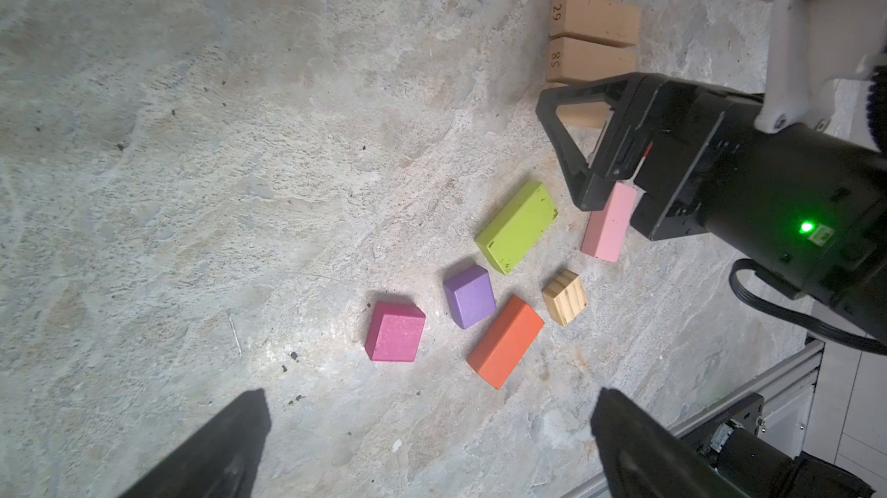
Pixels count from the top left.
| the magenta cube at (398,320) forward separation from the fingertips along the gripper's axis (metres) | 0.10 |
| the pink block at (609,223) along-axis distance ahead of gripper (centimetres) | 19 |
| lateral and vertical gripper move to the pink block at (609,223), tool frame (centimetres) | right: 15, then down: 5 |
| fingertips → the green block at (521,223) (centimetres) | 17 |
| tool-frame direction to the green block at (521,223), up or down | down |
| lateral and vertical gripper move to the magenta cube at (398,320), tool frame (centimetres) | left: 2, then down: 7 |
